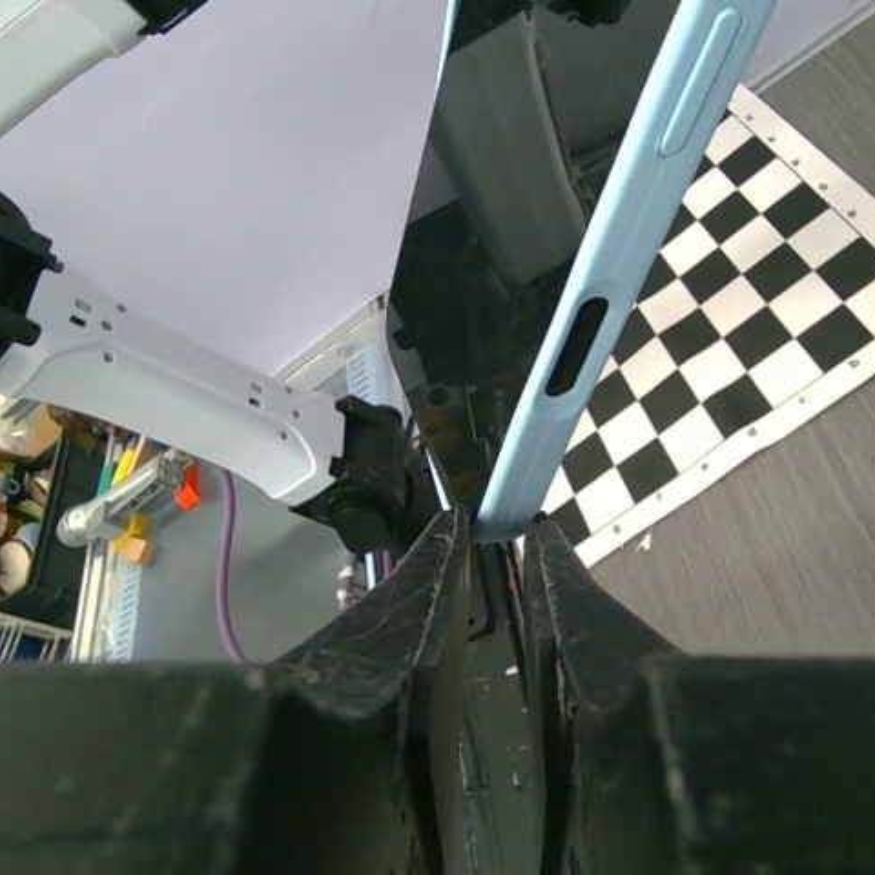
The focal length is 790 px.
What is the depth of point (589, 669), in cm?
7.7
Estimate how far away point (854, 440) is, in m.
0.467
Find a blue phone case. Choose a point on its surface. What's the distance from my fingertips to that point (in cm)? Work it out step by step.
Where the fingertips would meet: at (494, 529), depth ≈ 14.9 cm
Blue phone case: at (584, 341), depth ≈ 12.0 cm
Ahead = object depth - fingertip depth = 12.0 - 14.9 = -2.9 cm
Right of the fingertips ≈ 1.4 cm
Down from the fingertips ≈ -3.2 cm
Total distance = √(ahead² + right² + down²) = √((-2.9)² + 1.4² + (-3.2)²) = 4.5 cm
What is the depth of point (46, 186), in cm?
66.5
